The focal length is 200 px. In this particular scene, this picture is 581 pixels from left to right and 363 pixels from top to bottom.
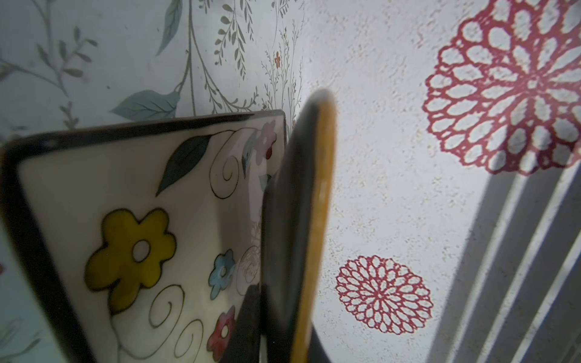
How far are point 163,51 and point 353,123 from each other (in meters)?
0.302

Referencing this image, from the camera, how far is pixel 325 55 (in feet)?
1.086

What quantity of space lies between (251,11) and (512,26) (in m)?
0.305

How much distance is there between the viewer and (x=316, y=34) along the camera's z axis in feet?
1.073

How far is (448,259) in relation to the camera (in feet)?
1.100

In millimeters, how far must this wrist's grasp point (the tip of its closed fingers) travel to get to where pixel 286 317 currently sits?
27

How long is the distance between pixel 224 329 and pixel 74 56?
20.9 cm

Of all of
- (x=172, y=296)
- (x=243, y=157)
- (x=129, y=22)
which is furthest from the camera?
(x=243, y=157)

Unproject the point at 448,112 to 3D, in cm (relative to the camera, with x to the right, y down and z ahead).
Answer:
(24.6, -8.9, 28.4)

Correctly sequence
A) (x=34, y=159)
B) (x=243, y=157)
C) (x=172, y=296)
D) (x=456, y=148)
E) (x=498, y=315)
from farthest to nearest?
(x=498, y=315) > (x=456, y=148) > (x=243, y=157) > (x=172, y=296) > (x=34, y=159)

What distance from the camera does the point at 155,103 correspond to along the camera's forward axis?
11.6 cm

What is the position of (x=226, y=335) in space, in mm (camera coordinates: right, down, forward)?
(-43, 136, 190)

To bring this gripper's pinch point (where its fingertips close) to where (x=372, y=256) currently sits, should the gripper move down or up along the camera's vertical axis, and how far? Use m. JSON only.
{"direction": "down", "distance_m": 0.089}

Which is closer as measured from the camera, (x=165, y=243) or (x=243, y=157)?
(x=165, y=243)

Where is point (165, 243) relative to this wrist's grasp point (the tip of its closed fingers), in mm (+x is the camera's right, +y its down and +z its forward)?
(-63, -16, 26)

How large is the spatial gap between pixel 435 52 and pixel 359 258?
0.338 metres

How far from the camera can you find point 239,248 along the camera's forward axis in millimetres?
194

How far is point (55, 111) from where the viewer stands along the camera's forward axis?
8.0cm

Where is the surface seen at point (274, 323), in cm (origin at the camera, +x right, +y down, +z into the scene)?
(0.0, 4.4, 6.7)

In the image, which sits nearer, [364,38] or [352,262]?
[364,38]

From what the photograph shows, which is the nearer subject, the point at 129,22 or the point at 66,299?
the point at 66,299

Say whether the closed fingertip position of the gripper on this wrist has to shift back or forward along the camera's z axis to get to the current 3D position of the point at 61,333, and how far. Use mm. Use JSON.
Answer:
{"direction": "back", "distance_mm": 17}

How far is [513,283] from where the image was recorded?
0.995 feet

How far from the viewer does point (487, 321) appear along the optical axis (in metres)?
0.332

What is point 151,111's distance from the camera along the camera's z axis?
11.4 cm

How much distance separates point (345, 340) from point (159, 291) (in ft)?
1.703

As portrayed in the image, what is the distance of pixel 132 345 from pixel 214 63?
0.559 ft
